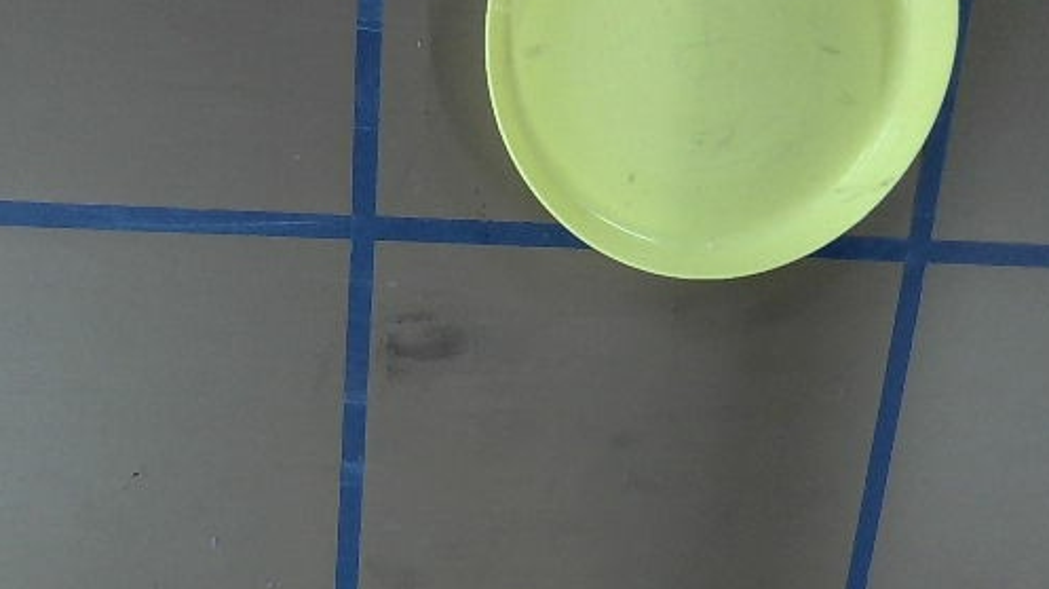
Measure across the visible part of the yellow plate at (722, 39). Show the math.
Real size ≈ 18.4 cm
Edges: (488, 71), (948, 71)
Apparent size = 948 - 488 = 460 px
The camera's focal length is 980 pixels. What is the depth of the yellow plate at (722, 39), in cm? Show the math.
Distance = focal length * real size / apparent size = 980 * 18.4 / 460 = 39.2 cm
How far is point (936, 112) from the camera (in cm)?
39.0
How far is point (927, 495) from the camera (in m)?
0.45
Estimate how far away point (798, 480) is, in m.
0.45
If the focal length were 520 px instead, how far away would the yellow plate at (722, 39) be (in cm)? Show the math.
Distance = focal length * real size / apparent size = 520 * 18.4 / 460 = 20.8 cm
